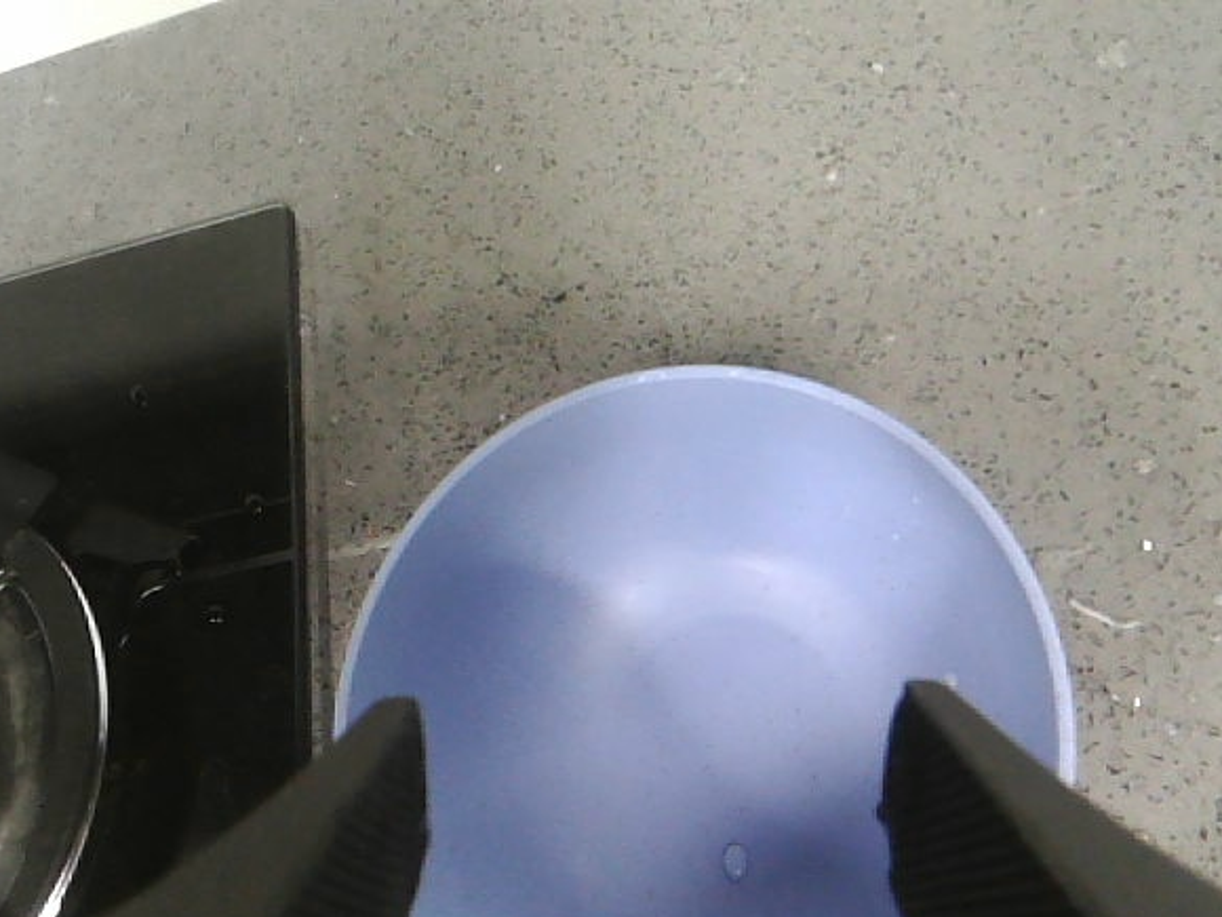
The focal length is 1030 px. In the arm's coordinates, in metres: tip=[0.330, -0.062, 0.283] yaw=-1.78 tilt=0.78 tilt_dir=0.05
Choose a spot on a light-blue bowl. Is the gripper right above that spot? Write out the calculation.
Light-blue bowl: pixel (658, 616)
Where the gripper would land: (822, 835)
Offset right in the picture ≈ -0.040 m
Offset up in the picture ≈ 0.058 m
Picture right, in the arm's axes = (cos(yaw), sin(yaw)) = (cos(-1.78), sin(-1.78)) = (-0.208, -0.978)
Picture up, in the arm's axes = (-sin(yaw), cos(yaw)) = (0.978, -0.208)
Move = offset right · picture right + offset up · picture up = -0.040 · (-0.208, -0.978) + 0.058 · (0.978, -0.208) = (0.065, 0.027) m
New position = tip + move = (0.330, -0.062) + (0.065, 0.027) = (0.395, -0.035) m
Distance to move = √(0.065² + 0.027²) = 0.070 m
Lined up (within 0.02 m)? 0.070 ≥ 0.02, so no
